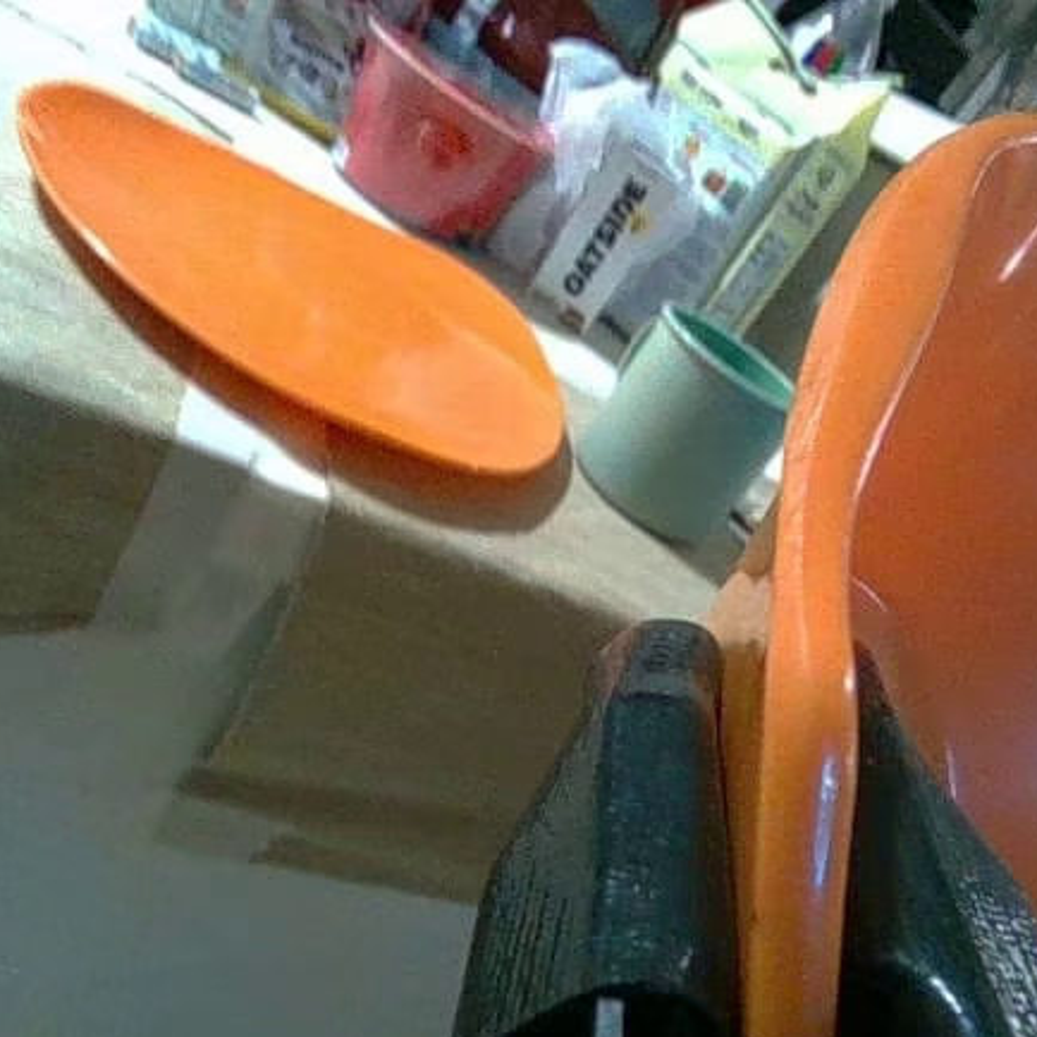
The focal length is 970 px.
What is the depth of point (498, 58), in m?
0.658
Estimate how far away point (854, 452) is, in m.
0.069
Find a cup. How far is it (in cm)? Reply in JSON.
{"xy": [686, 431], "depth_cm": 42.2}
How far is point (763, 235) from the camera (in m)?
0.659
